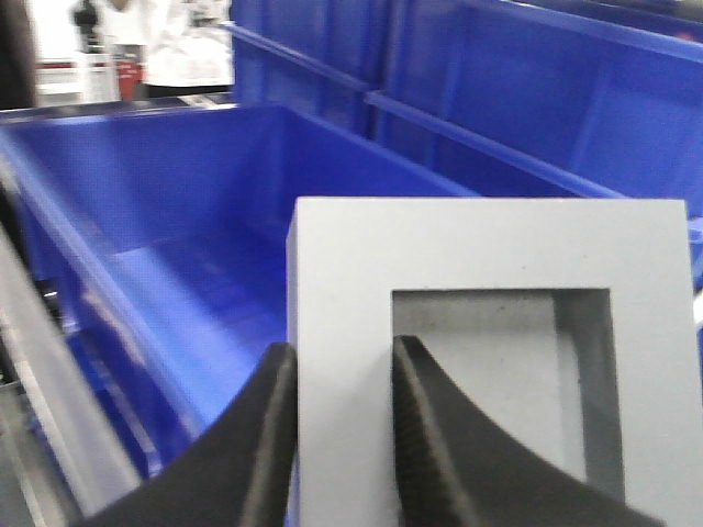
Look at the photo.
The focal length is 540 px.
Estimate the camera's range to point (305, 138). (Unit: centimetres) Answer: roughly 69.0 cm
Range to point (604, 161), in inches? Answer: roughly 23.0 in
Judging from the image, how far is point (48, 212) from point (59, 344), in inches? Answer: roughly 5.5 in
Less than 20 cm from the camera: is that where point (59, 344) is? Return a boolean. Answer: false
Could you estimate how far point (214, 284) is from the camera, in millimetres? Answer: roughly 618 mm
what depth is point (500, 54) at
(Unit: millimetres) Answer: roughly 635 mm
